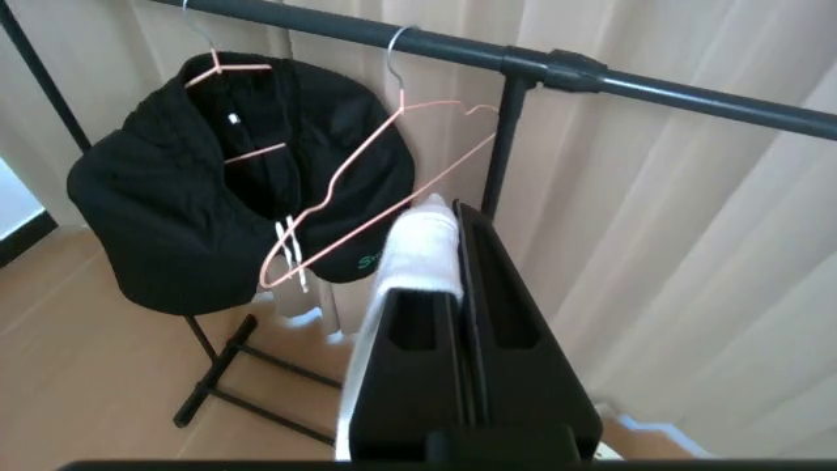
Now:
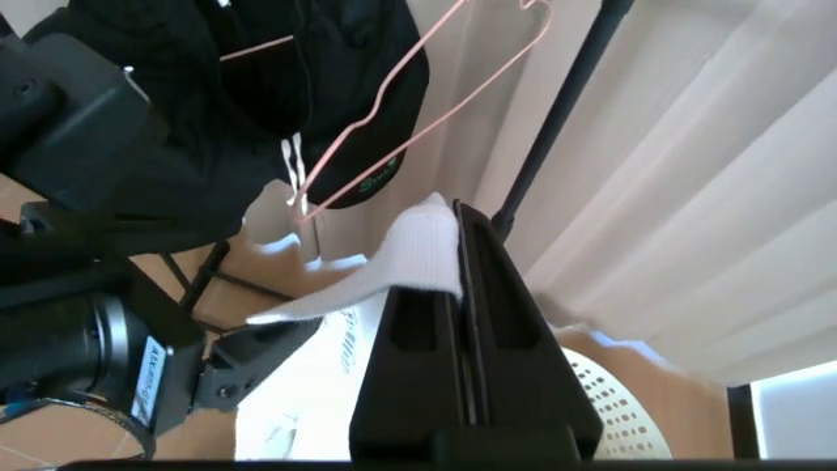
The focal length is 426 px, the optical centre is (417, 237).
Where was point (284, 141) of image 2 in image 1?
[277, 223]
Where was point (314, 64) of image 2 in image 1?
[305, 162]
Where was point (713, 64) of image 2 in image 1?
[660, 148]
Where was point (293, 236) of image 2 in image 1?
[317, 310]
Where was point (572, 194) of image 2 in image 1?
[563, 268]
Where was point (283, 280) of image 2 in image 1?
[306, 354]
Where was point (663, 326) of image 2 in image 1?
[688, 407]
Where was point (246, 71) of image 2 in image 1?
[250, 169]
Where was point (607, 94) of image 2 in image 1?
[574, 176]
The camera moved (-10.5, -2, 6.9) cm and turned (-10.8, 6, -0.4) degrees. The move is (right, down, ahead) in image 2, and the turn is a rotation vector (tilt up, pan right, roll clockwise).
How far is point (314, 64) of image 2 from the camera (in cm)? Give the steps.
Same point in image 1: (305, 162)
Lens distortion: small
Without the rotation = (305, 162) rotated by (10.8, -6, 0.4) degrees = (249, 70)
Shift in x = 249 - 314 = -65 px
Pixels from centre = 249 - 417 = -168 px
Depth = (focal length * move right - pixels from centre * move ahead) / shift = (426 * (-10.5) - (-168) * 6.9) / (-65) = (-4473 - (-1159.2)) / (-65) = -3313.8 / (-65) = 51.0 cm
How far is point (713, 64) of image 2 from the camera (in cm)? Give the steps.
Same point in image 1: (660, 148)
Lens distortion: small
Without the rotation = (660, 148) rotated by (10.8, -6, 0.4) degrees = (617, 69)
Shift in x = 617 - 713 = -96 px
Pixels from centre = 617 - 417 = 200 px
Depth = (focal length * move right - pixels from centre * move ahead) / shift = (426 * (-10.5) - 200 * 6.9) / (-96) = (-4473 - 1380) / (-96) = -5853 / (-96) = 61.0 cm
